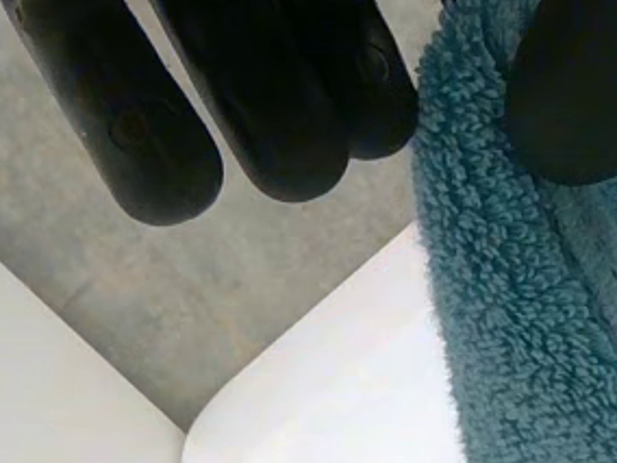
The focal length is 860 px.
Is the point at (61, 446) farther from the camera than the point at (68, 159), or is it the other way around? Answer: the point at (68, 159)
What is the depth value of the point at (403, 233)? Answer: 0.699 m
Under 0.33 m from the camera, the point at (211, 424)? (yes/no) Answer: no
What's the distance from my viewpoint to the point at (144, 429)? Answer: 0.666 m
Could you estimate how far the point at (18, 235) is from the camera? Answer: 0.693 m
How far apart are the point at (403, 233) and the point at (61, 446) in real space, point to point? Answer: 0.302 m
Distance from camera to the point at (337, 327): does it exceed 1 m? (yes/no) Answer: no
